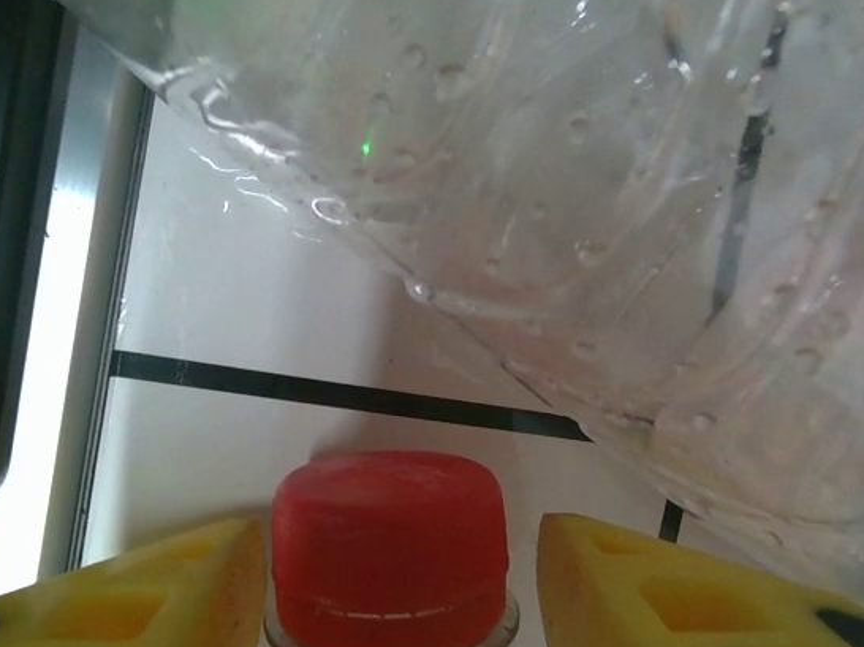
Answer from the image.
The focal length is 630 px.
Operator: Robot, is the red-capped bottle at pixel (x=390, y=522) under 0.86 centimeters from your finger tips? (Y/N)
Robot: N
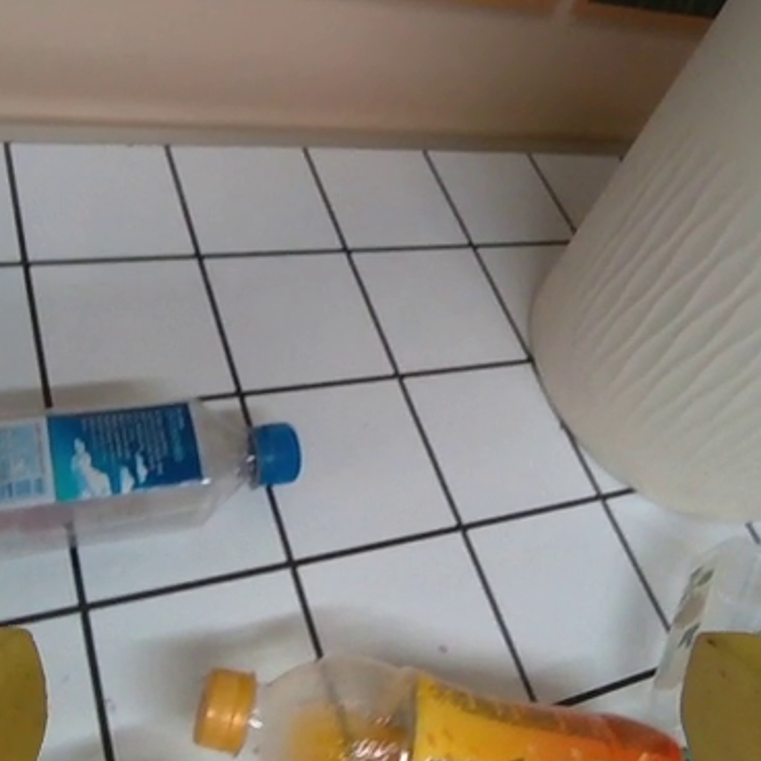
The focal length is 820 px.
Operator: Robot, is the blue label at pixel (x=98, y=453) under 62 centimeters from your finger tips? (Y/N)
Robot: Y
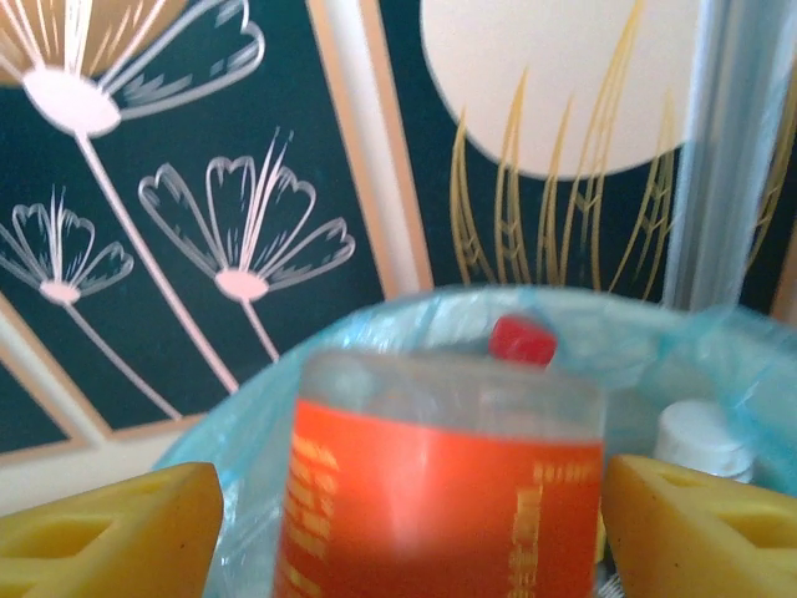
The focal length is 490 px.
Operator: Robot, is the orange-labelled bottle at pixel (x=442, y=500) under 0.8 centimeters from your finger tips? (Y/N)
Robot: N
